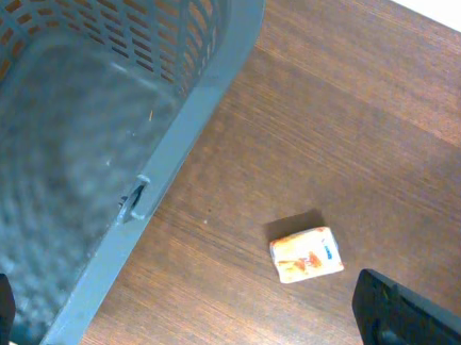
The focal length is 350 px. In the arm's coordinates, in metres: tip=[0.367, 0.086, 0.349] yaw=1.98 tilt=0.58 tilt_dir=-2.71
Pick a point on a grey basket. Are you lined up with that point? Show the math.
Grey basket: pixel (37, 84)
Spot straight below the gripper: (190, 229)
Error right in the image ~ -0.201 m
Error up in the image ~ 0.187 m
Image right, in the arm's axes = (cos(yaw), sin(yaw)) = (cos(1.98), sin(1.98)) = (-0.398, 0.917)
Image up, in the arm's axes = (-sin(yaw), cos(yaw)) = (-0.917, -0.398)
Move = error right * image right + error up * image up = -0.201 * (-0.398, 0.917) + 0.187 * (-0.917, -0.398) = (-0.091, -0.259) m
Target = tip + move = (0.367, 0.086) + (-0.091, -0.259) = (0.276, -0.173) m
Distance to move = sqrt((-0.091)**2 + (-0.259)**2) = 0.275 m
Lined up (within 0.02 m)? 0.275 >= 0.02, so no
